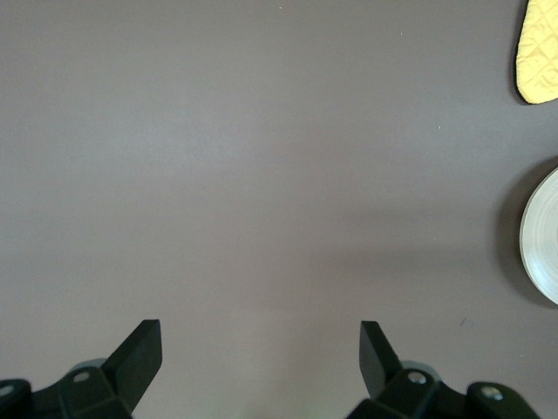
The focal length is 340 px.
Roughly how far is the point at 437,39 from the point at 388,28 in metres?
0.090

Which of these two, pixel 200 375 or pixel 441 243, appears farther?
pixel 200 375

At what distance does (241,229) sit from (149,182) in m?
0.196

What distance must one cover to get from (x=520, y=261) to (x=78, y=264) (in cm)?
86.1

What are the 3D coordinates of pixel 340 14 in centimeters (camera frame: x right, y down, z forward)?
(10.4, -35.2, 59.4)

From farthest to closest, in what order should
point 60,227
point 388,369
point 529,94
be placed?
point 60,227
point 529,94
point 388,369

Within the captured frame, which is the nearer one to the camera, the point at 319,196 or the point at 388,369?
the point at 388,369

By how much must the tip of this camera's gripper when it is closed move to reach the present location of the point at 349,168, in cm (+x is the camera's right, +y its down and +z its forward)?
(13.5, -14.6, 46.1)

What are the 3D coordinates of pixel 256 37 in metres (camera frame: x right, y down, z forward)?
(-0.045, -0.313, 0.601)

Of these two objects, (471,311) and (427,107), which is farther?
(471,311)

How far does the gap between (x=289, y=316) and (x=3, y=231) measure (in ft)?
1.917

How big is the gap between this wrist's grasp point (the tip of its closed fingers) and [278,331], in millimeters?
533

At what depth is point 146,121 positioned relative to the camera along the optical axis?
623mm

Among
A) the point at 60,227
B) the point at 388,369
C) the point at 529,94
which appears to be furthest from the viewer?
the point at 60,227

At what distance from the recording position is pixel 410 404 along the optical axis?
92mm

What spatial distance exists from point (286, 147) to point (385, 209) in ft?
0.721

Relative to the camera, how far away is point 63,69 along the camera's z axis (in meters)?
0.614

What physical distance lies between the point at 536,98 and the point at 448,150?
0.558 ft

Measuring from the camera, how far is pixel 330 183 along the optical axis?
24.78 inches

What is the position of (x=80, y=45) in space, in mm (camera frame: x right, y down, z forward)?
(-365, -304, 608)

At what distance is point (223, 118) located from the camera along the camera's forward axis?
61.9 cm

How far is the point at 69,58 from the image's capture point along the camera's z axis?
61.2cm

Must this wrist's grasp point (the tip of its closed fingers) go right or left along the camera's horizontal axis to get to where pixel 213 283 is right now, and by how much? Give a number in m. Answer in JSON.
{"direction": "left", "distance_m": 0.123}

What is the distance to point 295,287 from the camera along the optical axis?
25.85 inches

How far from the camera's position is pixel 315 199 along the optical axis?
2.079ft

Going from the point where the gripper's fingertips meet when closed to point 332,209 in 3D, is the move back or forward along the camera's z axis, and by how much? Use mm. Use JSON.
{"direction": "forward", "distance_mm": 471}

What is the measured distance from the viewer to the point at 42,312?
67.3 cm
